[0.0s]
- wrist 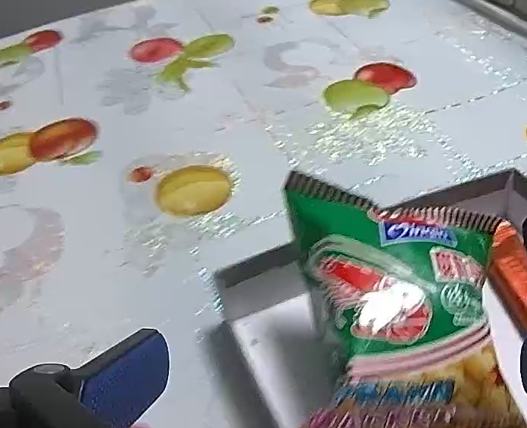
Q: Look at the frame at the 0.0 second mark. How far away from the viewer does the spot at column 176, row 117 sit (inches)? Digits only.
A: 17.8
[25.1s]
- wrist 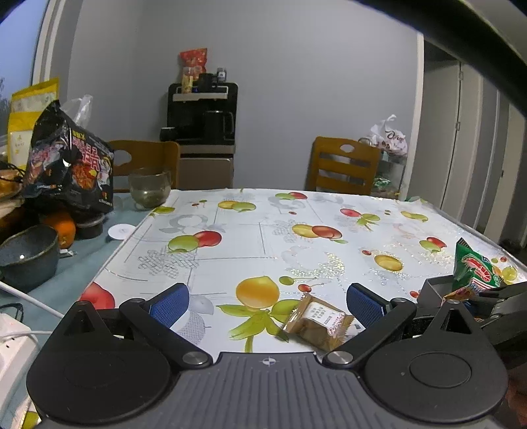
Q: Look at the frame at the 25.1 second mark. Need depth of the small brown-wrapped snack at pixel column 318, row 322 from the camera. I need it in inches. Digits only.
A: 8.7
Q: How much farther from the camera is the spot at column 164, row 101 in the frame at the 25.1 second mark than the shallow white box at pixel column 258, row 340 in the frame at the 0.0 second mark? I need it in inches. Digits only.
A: 38.2
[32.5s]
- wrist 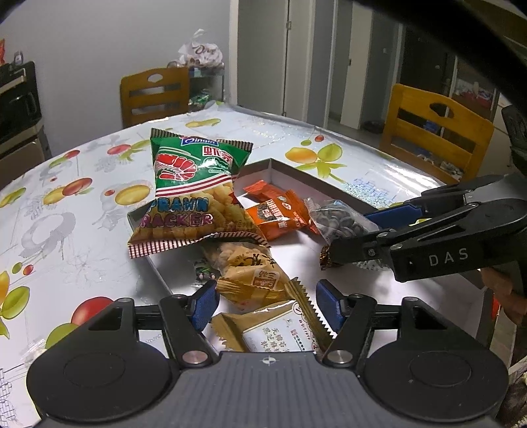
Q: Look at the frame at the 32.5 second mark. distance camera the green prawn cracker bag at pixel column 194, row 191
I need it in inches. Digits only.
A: 6.9
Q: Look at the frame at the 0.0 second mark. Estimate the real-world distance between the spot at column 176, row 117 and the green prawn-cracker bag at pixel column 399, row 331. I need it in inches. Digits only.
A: 12.1
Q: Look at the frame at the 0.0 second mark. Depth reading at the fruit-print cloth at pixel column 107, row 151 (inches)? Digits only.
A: 16.7
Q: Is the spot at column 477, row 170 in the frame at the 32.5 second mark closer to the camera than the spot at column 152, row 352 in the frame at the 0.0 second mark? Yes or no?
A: no
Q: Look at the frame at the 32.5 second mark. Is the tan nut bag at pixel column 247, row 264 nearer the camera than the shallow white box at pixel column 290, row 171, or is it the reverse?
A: tan nut bag
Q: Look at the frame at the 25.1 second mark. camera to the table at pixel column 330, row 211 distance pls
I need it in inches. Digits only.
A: 23.1
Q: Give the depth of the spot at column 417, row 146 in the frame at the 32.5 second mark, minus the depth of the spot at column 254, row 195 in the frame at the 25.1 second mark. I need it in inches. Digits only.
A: 5.7
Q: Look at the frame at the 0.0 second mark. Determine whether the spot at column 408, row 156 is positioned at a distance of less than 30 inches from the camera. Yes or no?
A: yes
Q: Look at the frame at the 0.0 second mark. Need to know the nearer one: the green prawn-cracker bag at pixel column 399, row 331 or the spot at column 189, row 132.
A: green prawn-cracker bag at pixel column 399, row 331
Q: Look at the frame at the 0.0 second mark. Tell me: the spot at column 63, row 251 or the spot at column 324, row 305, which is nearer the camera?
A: spot at column 324, row 305
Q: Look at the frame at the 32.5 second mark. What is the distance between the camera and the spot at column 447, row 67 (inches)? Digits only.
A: 91.0
